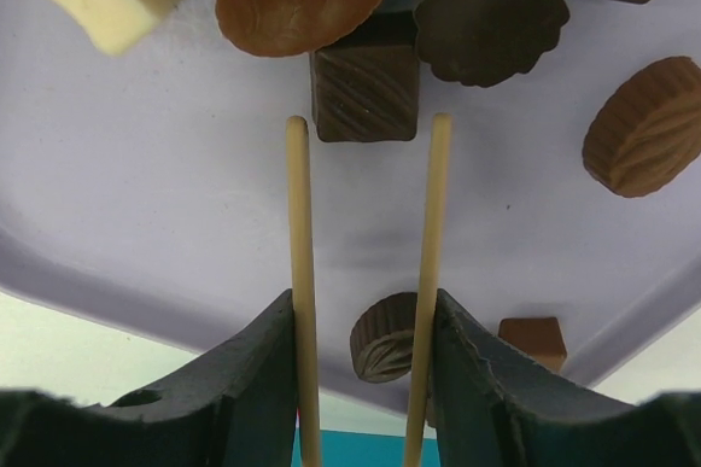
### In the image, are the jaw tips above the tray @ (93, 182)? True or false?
False.

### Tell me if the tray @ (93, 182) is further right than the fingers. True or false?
false

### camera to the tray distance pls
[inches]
Roughly 5.6 inches.

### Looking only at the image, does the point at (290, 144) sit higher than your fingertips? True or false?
True.

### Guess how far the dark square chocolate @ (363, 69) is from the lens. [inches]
About 4.4 inches from the camera.

